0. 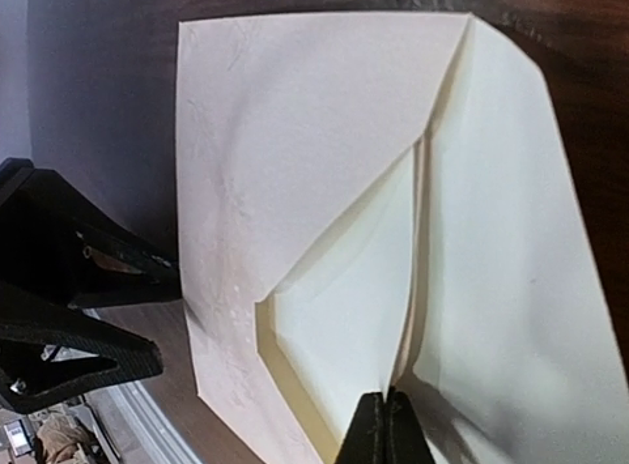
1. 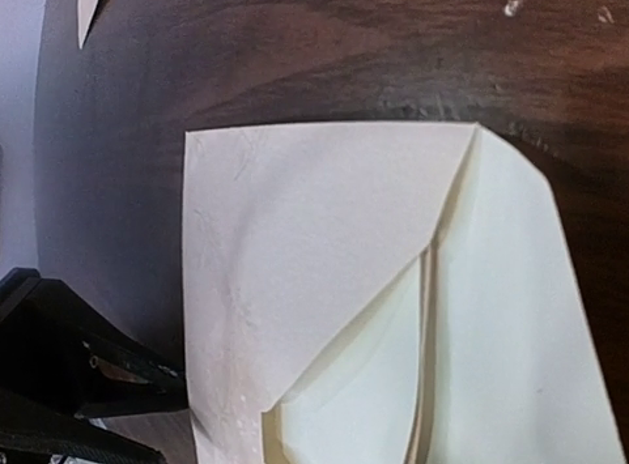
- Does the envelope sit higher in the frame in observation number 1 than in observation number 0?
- no
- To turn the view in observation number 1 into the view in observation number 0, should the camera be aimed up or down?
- down
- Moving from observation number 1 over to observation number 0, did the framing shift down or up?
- down
